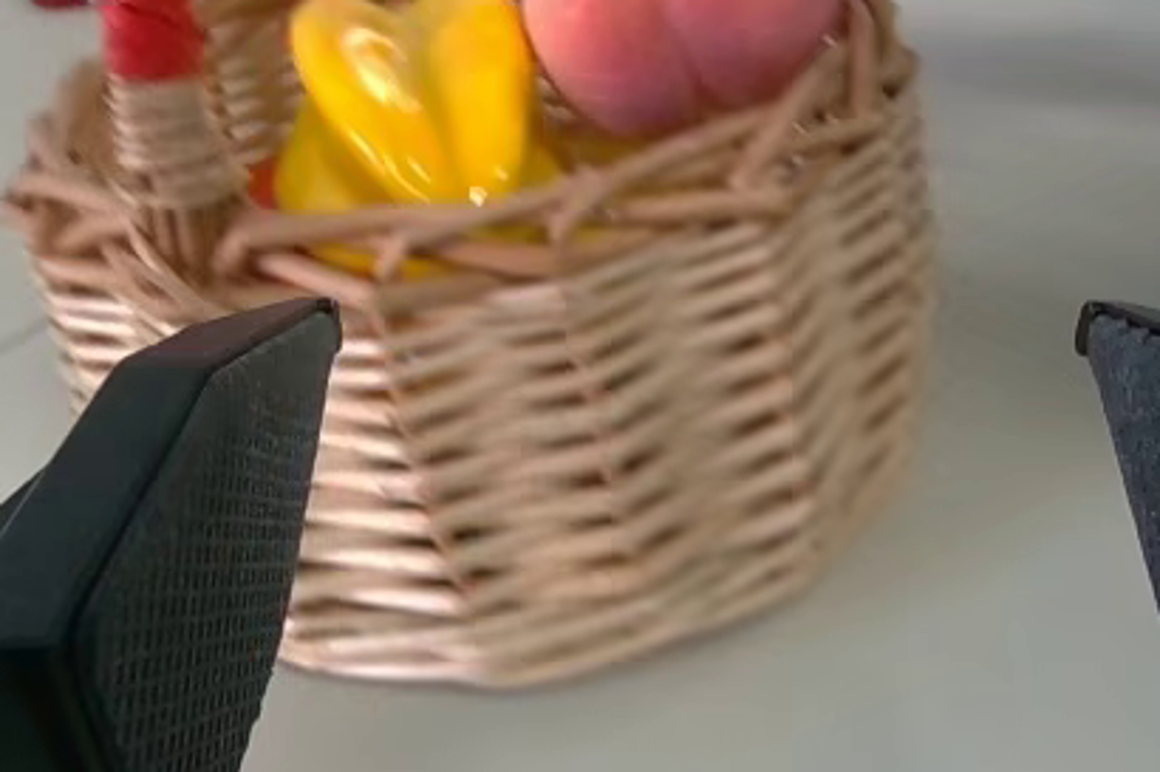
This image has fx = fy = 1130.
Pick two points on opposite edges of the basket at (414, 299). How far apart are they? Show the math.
Actual size ≈ 17.5 cm
Opposite edges: (36, 276), (928, 331)
Size in pixels = √((928 - 36)² + (331 - 276)²) = 894 px
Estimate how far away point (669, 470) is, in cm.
20.3
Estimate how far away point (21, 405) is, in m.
0.303
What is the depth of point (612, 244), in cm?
17.9
